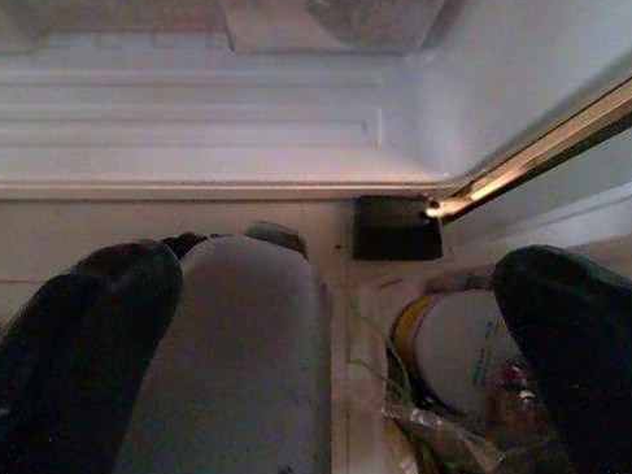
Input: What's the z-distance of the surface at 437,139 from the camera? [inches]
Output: About 17.4 in from the camera.
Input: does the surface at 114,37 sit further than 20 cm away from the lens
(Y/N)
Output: Y.
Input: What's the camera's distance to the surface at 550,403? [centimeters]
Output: The depth is 8.8 cm.
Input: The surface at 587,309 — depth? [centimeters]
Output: Estimated at 7.9 cm.
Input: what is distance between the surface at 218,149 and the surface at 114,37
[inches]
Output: About 4.9 in apart.
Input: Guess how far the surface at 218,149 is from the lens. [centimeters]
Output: Looks like 43.9 cm.
